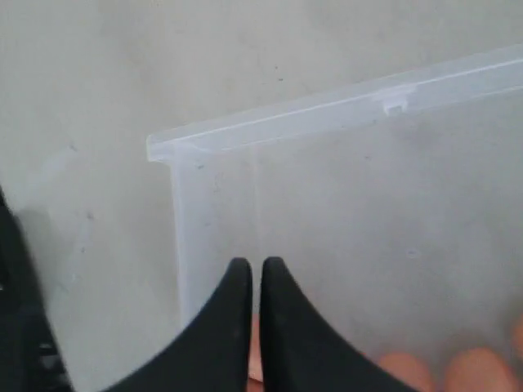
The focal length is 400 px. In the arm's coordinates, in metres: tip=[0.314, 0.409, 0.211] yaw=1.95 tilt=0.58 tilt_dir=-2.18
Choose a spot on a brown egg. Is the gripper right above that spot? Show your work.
Brown egg: at (476, 371)
Where the gripper would land: (344, 252)
Offset right in the image ≈ 0.083 m
Offset up in the image ≈ -0.067 m
Image right, in the arm's axes = (cos(yaw), sin(yaw)) = (cos(1.95), sin(1.95)) = (-0.370, 0.929)
Image up, in the arm's axes = (-sin(yaw), cos(yaw)) = (-0.929, -0.370)
Move = offset right · image right + offset up · image up = 0.083 · (-0.370, 0.929) + (-0.067) · (-0.929, -0.370) = (0.032, 0.102) m
New position = tip + move = (0.314, 0.409) + (0.032, 0.102) = (0.346, 0.511) m
Distance to move = √(0.032² + 0.102²) = 0.107 m
Lined up (within 0.02 m)? 0.107 ≥ 0.02, so no
